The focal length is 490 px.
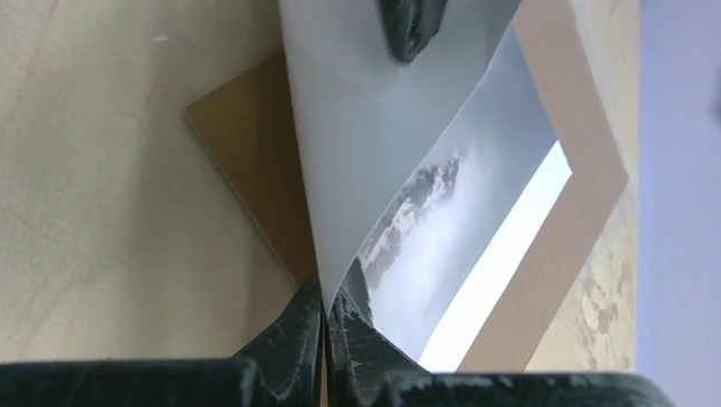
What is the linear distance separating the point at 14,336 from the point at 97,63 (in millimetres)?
114

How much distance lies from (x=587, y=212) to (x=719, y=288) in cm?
17.6

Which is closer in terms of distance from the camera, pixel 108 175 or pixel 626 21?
pixel 108 175

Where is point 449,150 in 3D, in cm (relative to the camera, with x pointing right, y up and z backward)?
(6.2, 3.7, -34.6)

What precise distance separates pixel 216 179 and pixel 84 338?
0.293 feet

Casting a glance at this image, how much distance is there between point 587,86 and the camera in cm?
49.9

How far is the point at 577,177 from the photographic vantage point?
47.2 centimetres

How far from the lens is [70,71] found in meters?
0.193

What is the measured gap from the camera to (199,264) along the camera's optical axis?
22.5 cm

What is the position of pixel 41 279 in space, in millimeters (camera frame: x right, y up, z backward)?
(-124, -29, -182)

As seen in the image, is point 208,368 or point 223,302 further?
point 223,302

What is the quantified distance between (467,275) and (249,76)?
8.08 inches

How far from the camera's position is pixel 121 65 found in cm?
20.7

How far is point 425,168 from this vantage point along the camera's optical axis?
327 mm

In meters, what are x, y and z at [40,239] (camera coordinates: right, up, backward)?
(-0.125, -0.014, -0.182)

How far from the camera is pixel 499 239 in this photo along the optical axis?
0.381 m

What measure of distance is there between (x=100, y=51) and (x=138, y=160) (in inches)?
1.91

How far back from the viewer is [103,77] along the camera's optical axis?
20.1 centimetres

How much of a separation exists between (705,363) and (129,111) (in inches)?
23.13

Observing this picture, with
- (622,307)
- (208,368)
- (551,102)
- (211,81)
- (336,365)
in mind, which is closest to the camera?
(208,368)

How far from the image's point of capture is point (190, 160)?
0.739 ft

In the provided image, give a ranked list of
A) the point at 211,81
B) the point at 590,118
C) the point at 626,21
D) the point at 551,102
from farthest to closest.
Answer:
the point at 626,21 → the point at 590,118 → the point at 551,102 → the point at 211,81

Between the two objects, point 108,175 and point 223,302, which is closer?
point 108,175
